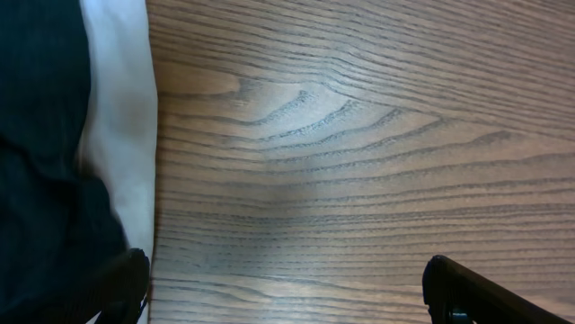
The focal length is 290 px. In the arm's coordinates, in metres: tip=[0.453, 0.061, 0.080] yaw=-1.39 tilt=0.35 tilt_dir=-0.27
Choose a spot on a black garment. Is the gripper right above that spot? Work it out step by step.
Black garment: at (60, 229)
Going straight down, the gripper lands at: (265, 196)
Offset right in the image ≈ -0.097 m
Offset up in the image ≈ -0.004 m
Image right, in the arm's axes = (cos(yaw), sin(yaw)) = (cos(-1.39), sin(-1.39)) = (0.180, -0.984)
Image up, in the arm's axes = (-sin(yaw), cos(yaw)) = (0.984, 0.180)
Move = offset right × image right + offset up × image up = -0.097 × (0.180, -0.984) + (-0.004) × (0.984, 0.180) = (-0.021, 0.095) m
New position = tip + move = (0.453, 0.061) + (-0.021, 0.095) = (0.432, 0.156) m
Distance to move = √((-0.021)² + 0.095²) = 0.097 m
Lined up (within 0.02 m)? 0.097 ≥ 0.02, so no
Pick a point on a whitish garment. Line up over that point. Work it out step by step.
Whitish garment: at (117, 149)
Going straight down, the gripper lands at: (265, 196)
Offset right in the image ≈ -0.074 m
Offset up in the image ≈ 0.032 m
Image right, in the arm's axes = (cos(yaw), sin(yaw)) = (cos(-1.39), sin(-1.39)) = (0.180, -0.984)
Image up, in the arm's axes = (-sin(yaw), cos(yaw)) = (0.984, 0.180)
Move = offset right × image right + offset up × image up = -0.074 × (0.180, -0.984) + 0.032 × (0.984, 0.180) = (0.018, 0.079) m
New position = tip + move = (0.453, 0.061) + (0.018, 0.079) = (0.471, 0.140) m
Distance to move = √(0.018² + 0.079²) = 0.081 m
Already lined up (within 0.02 m)? 0.081 ≥ 0.02, so no
